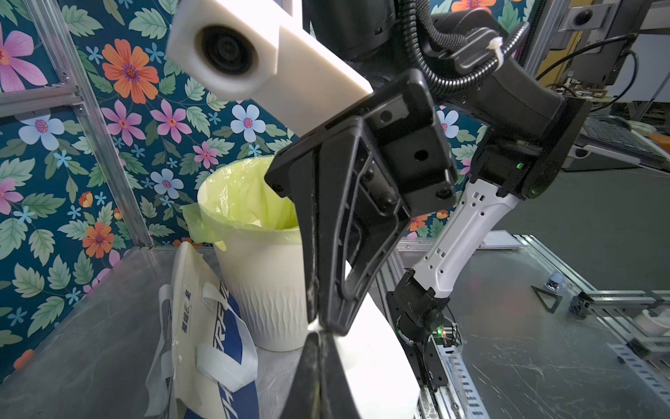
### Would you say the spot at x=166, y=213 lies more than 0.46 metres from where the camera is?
yes

